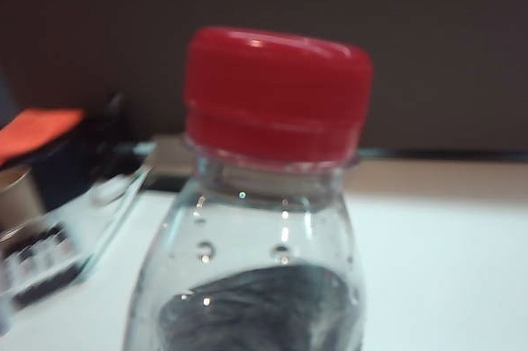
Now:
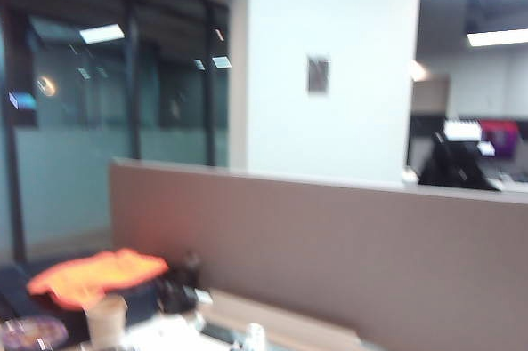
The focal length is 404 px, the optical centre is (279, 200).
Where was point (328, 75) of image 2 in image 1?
out of view
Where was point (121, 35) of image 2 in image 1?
out of view
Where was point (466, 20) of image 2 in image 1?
out of view
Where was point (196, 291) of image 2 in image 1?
[136, 145]
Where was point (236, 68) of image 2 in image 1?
out of view
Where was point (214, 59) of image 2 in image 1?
out of view
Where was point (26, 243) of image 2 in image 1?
out of view
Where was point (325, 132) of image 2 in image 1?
out of view
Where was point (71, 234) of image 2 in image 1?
hidden
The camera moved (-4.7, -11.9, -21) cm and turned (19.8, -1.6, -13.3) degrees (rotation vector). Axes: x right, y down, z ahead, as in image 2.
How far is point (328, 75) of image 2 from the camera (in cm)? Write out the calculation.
In image 1: out of view, so can't triangulate
Estimated depth ≈ 203.6 cm
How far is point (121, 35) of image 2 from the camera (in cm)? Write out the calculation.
In image 1: out of view, so can't triangulate
Estimated depth ≈ 314.7 cm
